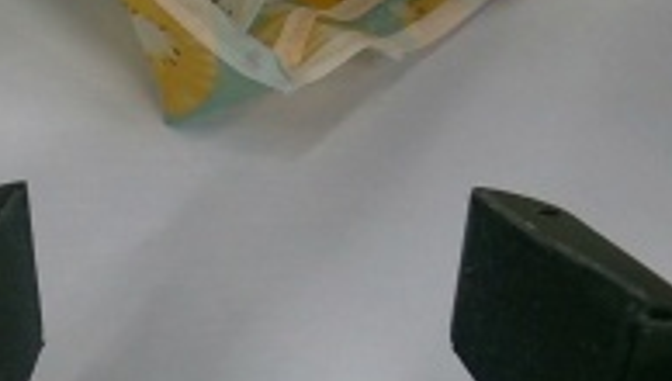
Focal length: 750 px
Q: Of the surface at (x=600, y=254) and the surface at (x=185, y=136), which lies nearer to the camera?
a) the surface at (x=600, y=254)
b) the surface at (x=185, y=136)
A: a)
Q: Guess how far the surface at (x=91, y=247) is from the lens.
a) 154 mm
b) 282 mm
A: a)
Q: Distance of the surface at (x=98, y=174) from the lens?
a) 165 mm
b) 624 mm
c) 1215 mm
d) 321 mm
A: a)
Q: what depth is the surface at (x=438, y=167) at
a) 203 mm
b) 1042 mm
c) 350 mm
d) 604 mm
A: a)
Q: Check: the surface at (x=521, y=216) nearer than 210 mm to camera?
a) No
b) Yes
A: b)
